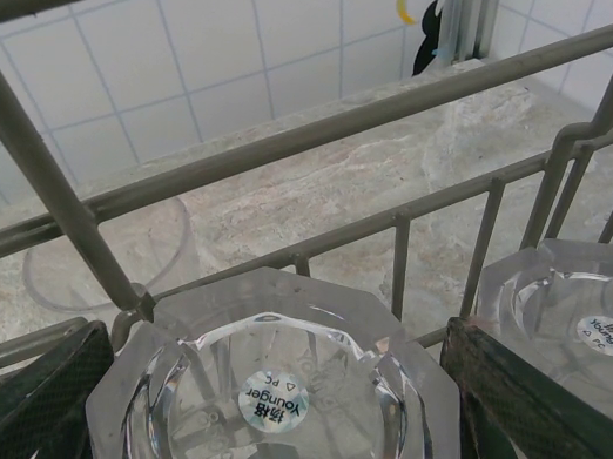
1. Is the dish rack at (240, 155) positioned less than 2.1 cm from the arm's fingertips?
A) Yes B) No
B) No
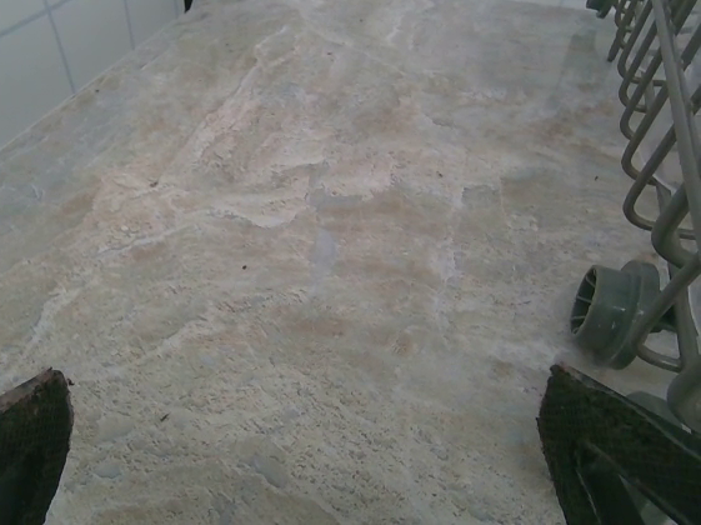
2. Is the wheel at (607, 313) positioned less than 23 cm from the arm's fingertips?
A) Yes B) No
A) Yes
